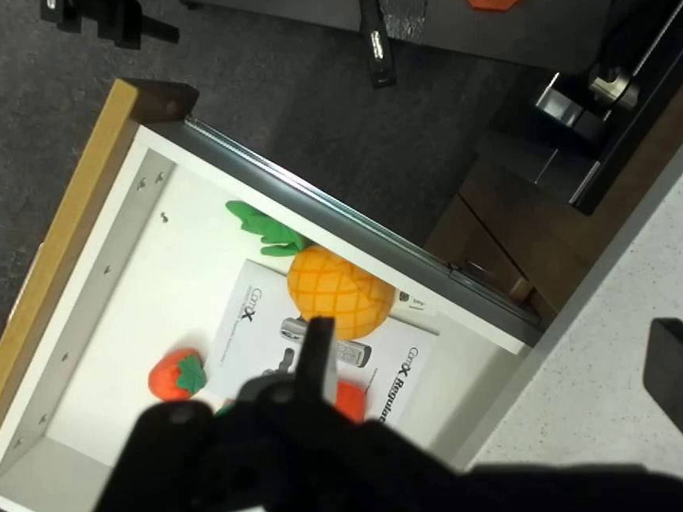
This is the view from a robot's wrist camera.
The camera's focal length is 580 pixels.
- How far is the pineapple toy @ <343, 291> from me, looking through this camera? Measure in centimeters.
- 50.4 centimeters
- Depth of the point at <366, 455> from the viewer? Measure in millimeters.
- 90 millimeters
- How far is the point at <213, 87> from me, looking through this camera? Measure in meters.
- 1.280 meters
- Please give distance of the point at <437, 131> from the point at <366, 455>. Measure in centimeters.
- 123.3 centimeters
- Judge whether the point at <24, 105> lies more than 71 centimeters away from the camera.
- yes
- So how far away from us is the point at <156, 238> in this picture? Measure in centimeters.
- 58.8 centimeters
